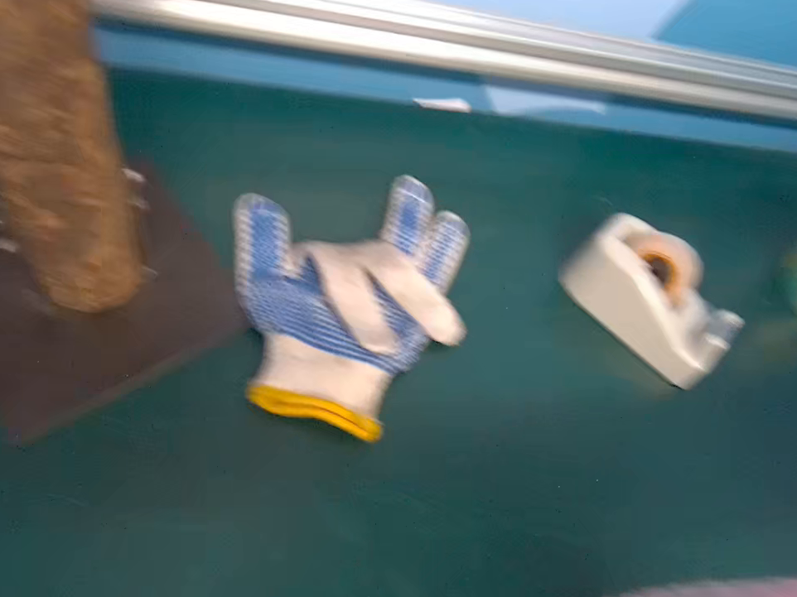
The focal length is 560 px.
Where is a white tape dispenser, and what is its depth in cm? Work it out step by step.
Location: (633, 276)
Edge pixels: (591, 238), (724, 352)
Apparent size = √((724 - 591)² + (352 - 238)²) = 175 px
Actual size ≈ 11.1 cm
Depth = focal length · actual size / apparent size = 560 · 11.1 / 175 = 35.5 cm
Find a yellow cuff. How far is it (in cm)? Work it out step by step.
Location: (285, 403)
Edge pixels: (247, 391), (381, 431)
Apparent size = √((381 - 247)² + (431 - 391)²) = 140 px
Actual size ≈ 7.6 cm
Depth = focal length · actual size / apparent size = 560 · 7.6 / 140 = 30.4 cm
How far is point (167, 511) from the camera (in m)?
0.273
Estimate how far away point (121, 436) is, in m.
0.285
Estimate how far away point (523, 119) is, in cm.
48.7
